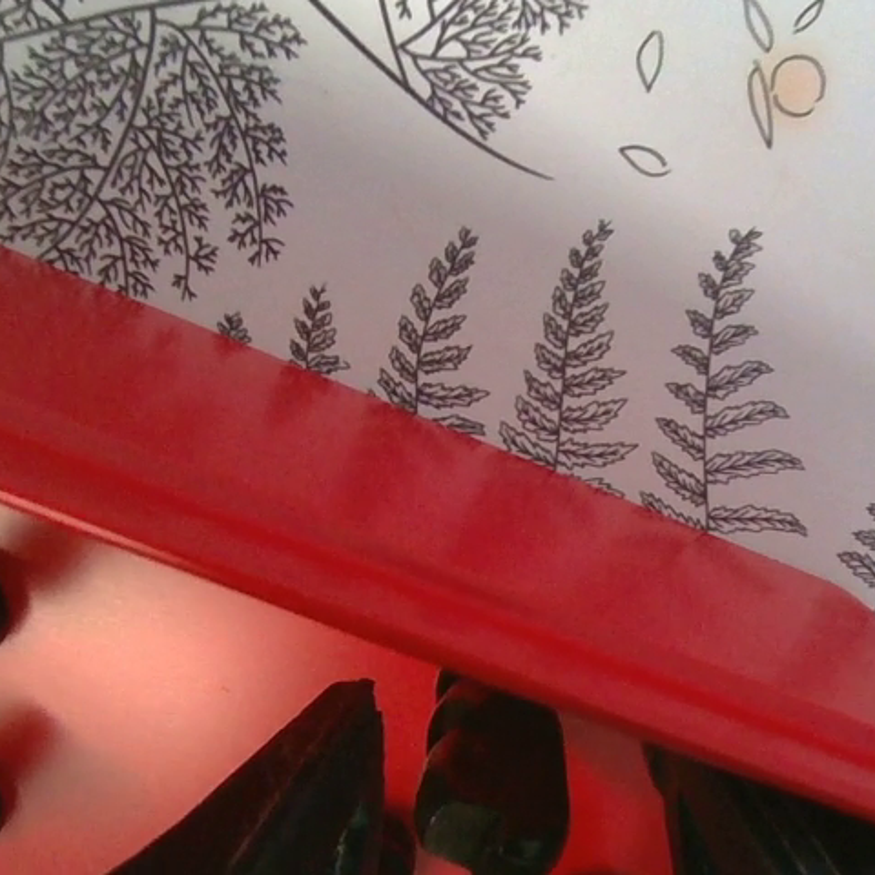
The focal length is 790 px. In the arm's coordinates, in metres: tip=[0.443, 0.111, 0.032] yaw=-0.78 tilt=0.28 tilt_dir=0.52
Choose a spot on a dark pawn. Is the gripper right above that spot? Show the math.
Dark pawn: at (489, 812)
Spot straight below the gripper: (538, 722)
Gap right in the picture ~ -0.006 m
Gap up in the picture ~ 0.001 m
Picture right, in the arm's axes = (cos(yaw), sin(yaw)) = (cos(-0.78), sin(-0.78)) = (0.711, -0.703)
Picture up, in the arm's axes = (-sin(yaw), cos(yaw)) = (0.703, 0.711)
Move = gap right * picture right + gap up * picture up = -0.006 * (0.711, -0.703) + 0.001 * (0.703, 0.711) = (-0.004, 0.005) m
New position = tip + move = (0.443, 0.111) + (-0.004, 0.005) = (0.439, 0.116) m
Length of the move = sqrt((-0.004)**2 + 0.005**2) = 0.006 m
Lined up (within 0.02 m)? 0.006 < 0.02, so yes
